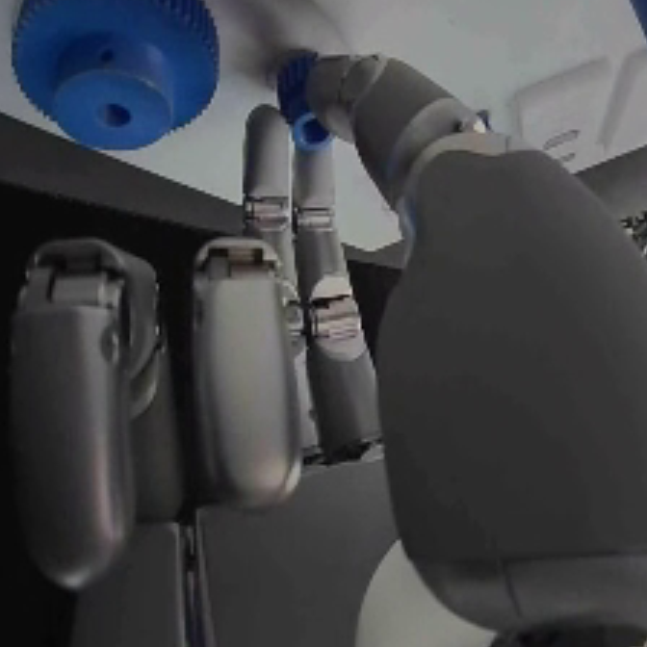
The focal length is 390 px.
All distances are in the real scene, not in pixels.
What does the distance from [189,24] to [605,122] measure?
24.7 centimetres

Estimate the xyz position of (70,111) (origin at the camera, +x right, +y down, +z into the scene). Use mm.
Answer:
(-72, -43, 90)

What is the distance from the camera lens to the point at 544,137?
0.608 ft

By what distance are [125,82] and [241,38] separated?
0.133ft

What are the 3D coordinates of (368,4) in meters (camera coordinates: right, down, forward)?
(0.010, -0.066, 0.086)

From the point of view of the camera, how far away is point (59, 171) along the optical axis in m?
0.15

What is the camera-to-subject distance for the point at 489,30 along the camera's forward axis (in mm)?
104

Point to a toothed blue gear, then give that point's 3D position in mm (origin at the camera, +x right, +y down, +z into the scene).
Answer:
[116,50], at (-55, -52, 82)

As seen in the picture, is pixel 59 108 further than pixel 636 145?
No

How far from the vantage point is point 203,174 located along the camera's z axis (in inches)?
7.14

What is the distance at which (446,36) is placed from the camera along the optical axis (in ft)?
0.35

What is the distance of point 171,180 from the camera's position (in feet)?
0.60

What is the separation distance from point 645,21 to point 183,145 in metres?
0.17

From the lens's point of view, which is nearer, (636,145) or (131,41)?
(131,41)

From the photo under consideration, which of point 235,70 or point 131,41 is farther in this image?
point 235,70

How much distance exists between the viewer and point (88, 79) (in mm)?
82

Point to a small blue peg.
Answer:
(301, 90)

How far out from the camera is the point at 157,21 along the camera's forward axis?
8.2 cm

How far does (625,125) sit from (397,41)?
0.19 metres
